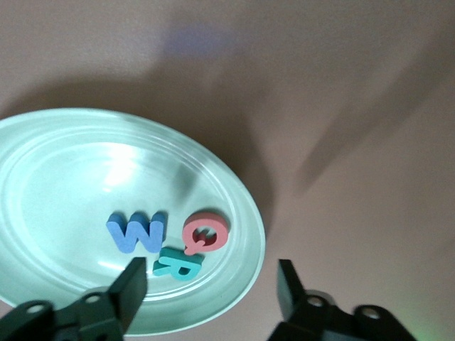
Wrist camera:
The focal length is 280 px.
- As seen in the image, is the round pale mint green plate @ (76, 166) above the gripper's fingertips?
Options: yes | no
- yes
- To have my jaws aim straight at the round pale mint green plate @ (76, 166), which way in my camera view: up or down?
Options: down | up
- up
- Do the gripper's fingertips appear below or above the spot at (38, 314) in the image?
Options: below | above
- above
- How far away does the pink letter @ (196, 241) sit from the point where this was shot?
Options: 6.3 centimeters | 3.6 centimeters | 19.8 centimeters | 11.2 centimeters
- 19.8 centimeters
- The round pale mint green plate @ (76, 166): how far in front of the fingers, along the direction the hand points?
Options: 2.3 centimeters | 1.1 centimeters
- 1.1 centimeters
